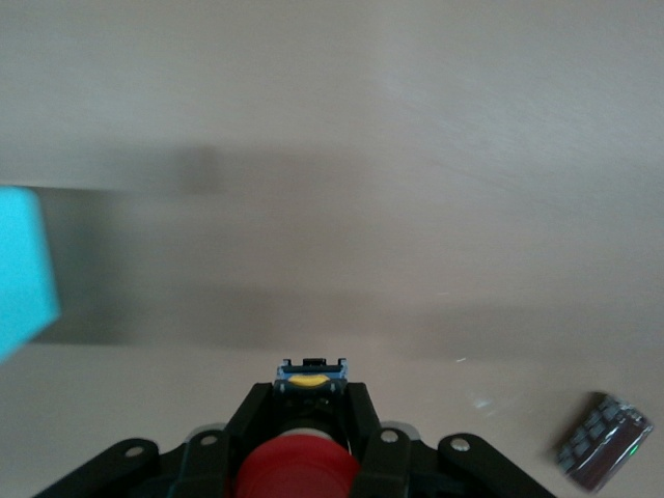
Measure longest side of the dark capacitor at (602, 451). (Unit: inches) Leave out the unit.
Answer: 2.5
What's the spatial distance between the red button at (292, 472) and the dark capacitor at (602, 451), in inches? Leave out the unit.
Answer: 10.2
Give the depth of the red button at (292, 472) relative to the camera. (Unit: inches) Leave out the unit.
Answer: 4.2
